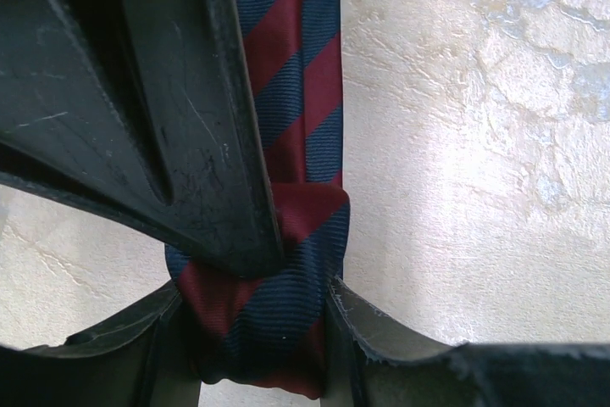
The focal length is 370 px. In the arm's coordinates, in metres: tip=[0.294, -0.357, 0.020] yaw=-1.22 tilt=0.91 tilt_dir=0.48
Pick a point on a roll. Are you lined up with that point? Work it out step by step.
Roll: pixel (263, 287)
Going straight down, the gripper lands at: (262, 265)
Offset right in the image ≈ 0.009 m
Offset up in the image ≈ -0.002 m
Image right, in the arm's axes = (cos(yaw), sin(yaw)) = (cos(-1.22), sin(-1.22)) = (0.344, -0.939)
Image up, in the arm's axes = (-sin(yaw), cos(yaw)) = (0.939, 0.344)
Move = offset right × image right + offset up × image up = 0.009 × (0.344, -0.939) + (-0.002) × (0.939, 0.344) = (0.001, -0.009) m
Target = tip + move = (0.294, -0.357) + (0.001, -0.009) = (0.295, -0.366) m
Distance to move = √(0.001² + (-0.009)²) = 0.009 m
Lined up (within 0.02 m)? 0.009 < 0.02, so yes
